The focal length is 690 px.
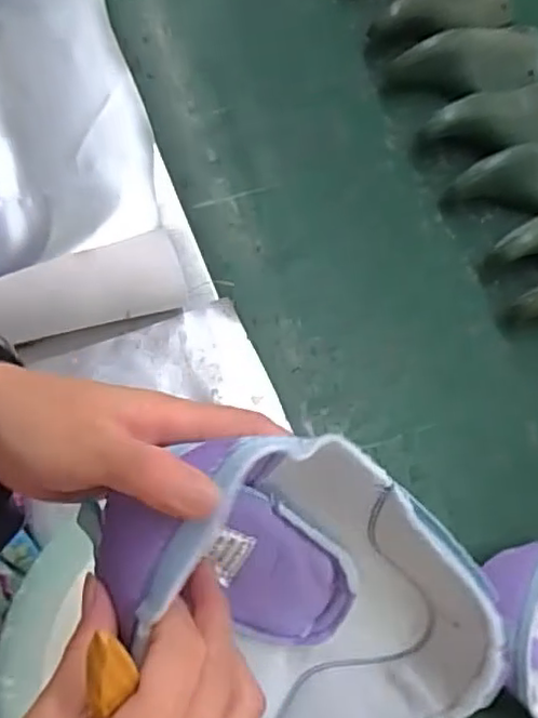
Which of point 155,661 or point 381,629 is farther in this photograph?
point 381,629

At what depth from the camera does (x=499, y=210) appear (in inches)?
30.11

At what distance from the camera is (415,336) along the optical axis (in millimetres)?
721

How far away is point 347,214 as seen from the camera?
30.21 inches

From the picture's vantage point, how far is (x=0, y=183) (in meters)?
0.708

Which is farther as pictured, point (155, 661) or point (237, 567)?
point (237, 567)

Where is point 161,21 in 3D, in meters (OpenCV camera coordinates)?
(-0.132, -0.404, 0.824)

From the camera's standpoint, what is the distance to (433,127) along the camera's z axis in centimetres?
76.9

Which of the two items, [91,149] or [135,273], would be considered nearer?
[135,273]

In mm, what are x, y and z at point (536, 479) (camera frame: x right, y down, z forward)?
(256, 118, 691)

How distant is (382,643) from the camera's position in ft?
1.039

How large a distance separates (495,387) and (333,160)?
305 mm

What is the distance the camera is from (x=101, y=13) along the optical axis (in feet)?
2.624

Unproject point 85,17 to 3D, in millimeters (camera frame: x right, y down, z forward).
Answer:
(-215, -395, 789)

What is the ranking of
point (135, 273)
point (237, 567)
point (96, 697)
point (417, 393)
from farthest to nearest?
point (417, 393) → point (135, 273) → point (237, 567) → point (96, 697)

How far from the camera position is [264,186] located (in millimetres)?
764

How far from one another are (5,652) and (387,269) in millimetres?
519

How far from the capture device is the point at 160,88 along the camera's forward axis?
79.9 centimetres

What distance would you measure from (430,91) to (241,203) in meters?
0.256

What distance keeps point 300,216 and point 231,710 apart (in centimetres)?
57.7

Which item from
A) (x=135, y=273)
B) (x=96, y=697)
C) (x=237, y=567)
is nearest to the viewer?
(x=96, y=697)

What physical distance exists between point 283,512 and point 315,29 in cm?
73.5

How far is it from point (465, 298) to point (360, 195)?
0.162 m
